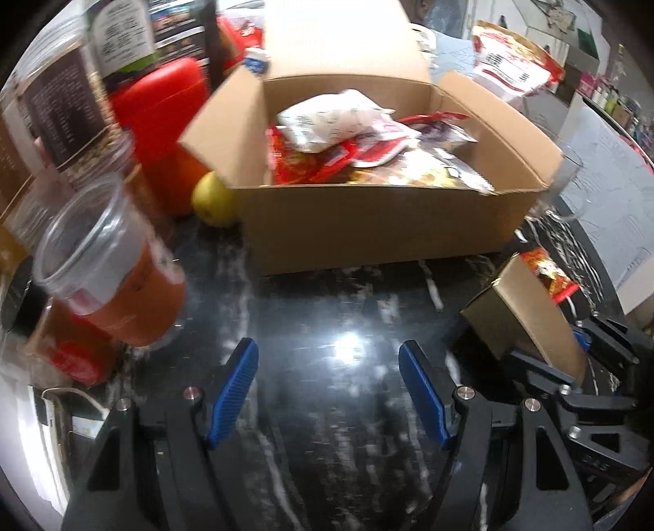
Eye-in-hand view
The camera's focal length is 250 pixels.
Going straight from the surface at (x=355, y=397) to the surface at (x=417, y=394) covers 0.071 m.
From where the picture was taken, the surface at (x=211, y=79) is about 0.221 m away.
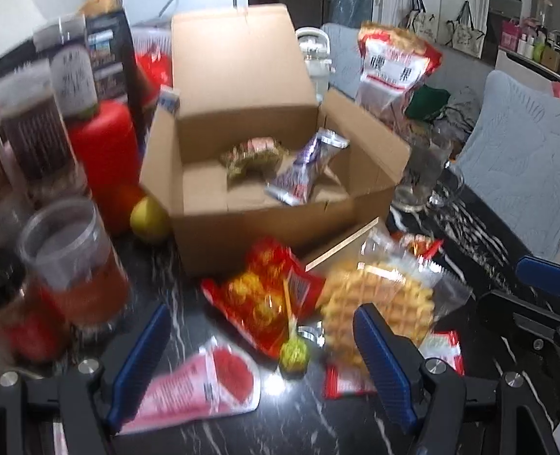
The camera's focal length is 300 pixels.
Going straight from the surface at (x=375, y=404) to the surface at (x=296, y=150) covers 0.415 m.
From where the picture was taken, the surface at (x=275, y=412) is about 0.212 m away.
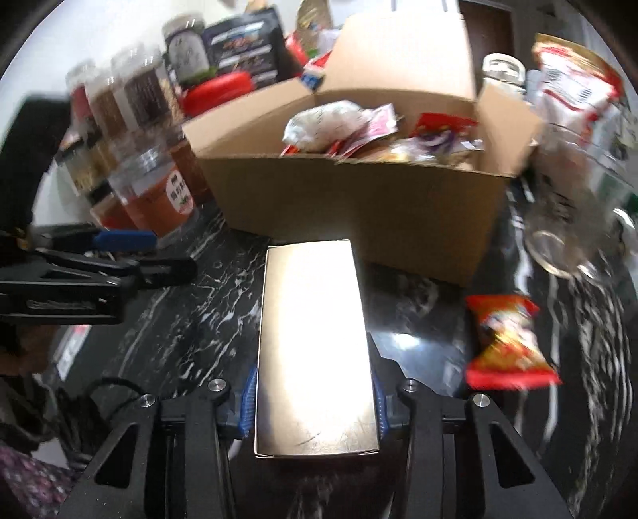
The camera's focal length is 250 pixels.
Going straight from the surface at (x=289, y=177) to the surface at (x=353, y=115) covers 0.123 m.
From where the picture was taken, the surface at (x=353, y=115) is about 0.205 m away.
